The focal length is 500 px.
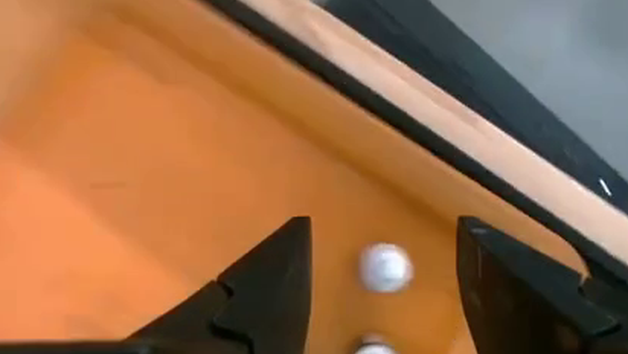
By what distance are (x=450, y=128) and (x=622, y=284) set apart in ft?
0.321

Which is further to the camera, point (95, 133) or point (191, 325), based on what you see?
point (95, 133)

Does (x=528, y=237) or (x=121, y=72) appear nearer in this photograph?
(x=528, y=237)

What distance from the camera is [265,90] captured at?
0.756 ft

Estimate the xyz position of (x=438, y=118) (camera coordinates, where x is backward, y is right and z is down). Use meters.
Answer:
(-0.224, 0.057, -0.027)

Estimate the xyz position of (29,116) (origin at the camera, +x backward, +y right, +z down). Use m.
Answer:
(-0.234, -0.132, -0.028)

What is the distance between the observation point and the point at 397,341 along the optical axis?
217 millimetres

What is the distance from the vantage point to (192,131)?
0.231 meters

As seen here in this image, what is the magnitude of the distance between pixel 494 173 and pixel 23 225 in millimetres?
214

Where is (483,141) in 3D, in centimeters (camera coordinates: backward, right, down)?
(-22.4, 7.9, -1.7)

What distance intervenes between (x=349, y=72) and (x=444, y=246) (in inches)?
3.50

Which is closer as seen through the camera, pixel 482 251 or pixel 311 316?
pixel 482 251

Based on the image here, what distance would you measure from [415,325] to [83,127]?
0.176 metres

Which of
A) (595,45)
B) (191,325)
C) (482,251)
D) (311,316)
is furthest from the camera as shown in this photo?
(595,45)

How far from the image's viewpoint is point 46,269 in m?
0.226

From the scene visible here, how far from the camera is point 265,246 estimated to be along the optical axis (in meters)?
0.090

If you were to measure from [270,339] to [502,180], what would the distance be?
6.95 inches

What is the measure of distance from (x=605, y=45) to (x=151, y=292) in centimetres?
118.1

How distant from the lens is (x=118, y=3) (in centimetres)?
24.0

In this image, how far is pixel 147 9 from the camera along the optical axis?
0.778 ft

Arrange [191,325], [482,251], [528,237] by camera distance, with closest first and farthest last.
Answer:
1. [191,325]
2. [482,251]
3. [528,237]

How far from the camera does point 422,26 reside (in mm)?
573

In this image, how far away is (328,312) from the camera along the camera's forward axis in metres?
0.220
